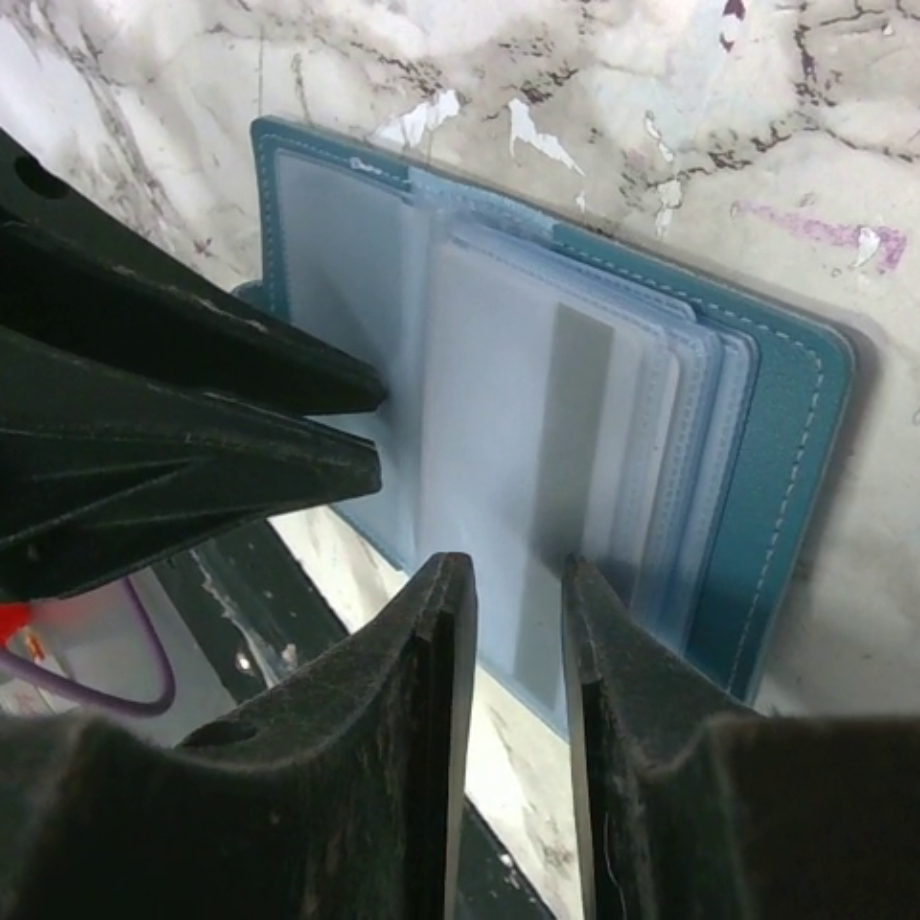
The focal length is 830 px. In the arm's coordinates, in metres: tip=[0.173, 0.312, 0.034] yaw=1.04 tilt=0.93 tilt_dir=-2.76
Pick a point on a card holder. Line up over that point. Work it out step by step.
Card holder: pixel (639, 460)
Spot straight below the gripper: (600, 532)
Error right in the picture: about 0.016 m
Error up in the picture: about 0.021 m
Picture right, in the arm's axes = (cos(yaw), sin(yaw)) = (cos(1.04), sin(1.04)) = (0.506, 0.862)
Picture up, in the arm's axes = (-sin(yaw), cos(yaw)) = (-0.862, 0.506)
Move = error right * picture right + error up * picture up = 0.016 * (0.506, 0.862) + 0.021 * (-0.862, 0.506) = (-0.010, 0.024) m
New position = tip + move = (0.173, 0.312) + (-0.010, 0.024) = (0.163, 0.336) m
Length of the move = sqrt((-0.010)^2 + 0.024^2) = 0.026 m
Lined up before the move (within 0.02 m)? 0.026 >= 0.02, so no
